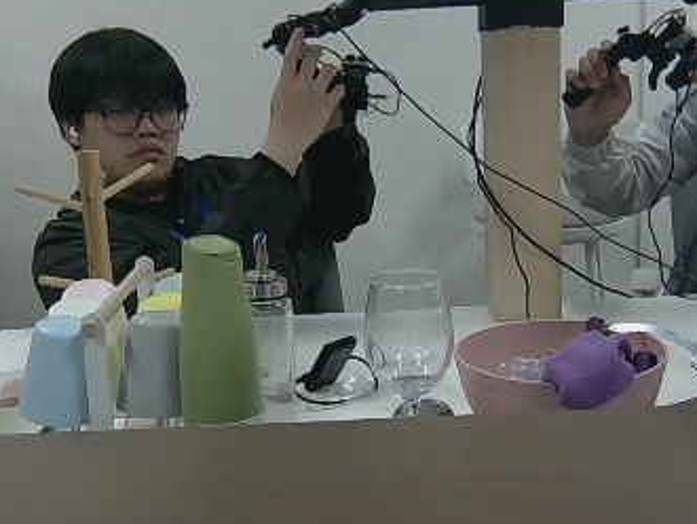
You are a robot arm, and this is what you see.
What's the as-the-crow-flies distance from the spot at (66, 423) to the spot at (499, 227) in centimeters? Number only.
68.6

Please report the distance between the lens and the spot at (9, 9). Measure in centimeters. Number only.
251.2

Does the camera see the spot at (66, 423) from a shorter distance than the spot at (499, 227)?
Yes.

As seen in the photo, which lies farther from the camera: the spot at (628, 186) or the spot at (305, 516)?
spot at (628, 186)

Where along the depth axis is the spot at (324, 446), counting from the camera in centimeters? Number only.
71.6

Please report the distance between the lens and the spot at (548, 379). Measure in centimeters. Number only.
83.1

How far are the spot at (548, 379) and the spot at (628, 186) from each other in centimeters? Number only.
87.0

